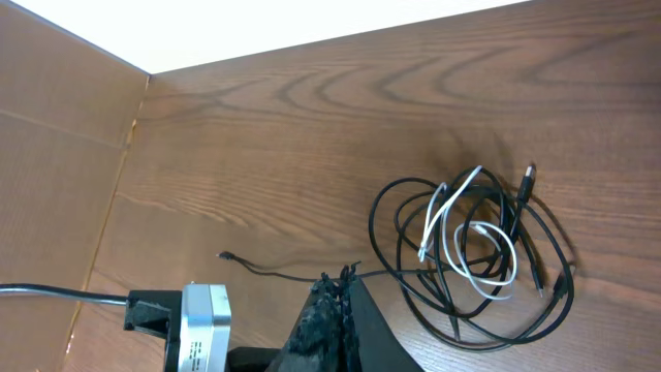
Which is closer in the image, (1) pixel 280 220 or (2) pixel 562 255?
(2) pixel 562 255

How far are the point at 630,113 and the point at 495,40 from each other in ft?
0.568

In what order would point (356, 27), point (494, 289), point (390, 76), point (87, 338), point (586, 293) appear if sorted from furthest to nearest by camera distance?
point (87, 338) > point (356, 27) > point (390, 76) > point (494, 289) > point (586, 293)

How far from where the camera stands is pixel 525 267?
359 millimetres

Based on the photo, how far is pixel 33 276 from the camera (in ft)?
2.479

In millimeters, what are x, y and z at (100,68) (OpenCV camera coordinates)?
(-562, -286, 824)

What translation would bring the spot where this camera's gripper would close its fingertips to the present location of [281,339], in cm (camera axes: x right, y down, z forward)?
(-6.9, 19.8, 40.7)

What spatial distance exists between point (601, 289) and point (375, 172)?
28.1 cm

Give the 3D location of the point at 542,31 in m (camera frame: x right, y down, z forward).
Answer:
(0.263, -0.186, 0.405)

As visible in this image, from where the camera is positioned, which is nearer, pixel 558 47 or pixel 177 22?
pixel 558 47

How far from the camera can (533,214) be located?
0.364 metres

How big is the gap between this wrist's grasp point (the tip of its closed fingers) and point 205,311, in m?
0.111

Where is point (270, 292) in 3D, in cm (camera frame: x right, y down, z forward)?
(-9.1, 17.3, 53.2)

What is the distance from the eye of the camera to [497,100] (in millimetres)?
415

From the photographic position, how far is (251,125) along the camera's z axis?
25.57 inches

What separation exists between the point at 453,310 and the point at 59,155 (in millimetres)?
891

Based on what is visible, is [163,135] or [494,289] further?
[163,135]

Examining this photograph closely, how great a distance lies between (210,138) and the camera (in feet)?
2.327

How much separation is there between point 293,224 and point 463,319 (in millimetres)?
277

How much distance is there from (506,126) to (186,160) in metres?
0.624

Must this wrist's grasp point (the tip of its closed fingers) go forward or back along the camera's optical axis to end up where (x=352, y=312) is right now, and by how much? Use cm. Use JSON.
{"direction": "back", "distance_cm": 2.4}

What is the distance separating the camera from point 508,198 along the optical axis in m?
0.380

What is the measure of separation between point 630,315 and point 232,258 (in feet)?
1.740

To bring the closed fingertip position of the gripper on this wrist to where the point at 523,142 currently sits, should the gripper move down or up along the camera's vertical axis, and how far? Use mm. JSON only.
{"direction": "up", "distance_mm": 84}

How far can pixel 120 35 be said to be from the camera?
2.443 ft

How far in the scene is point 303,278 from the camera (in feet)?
1.662

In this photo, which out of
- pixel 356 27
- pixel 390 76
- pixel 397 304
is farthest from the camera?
pixel 356 27
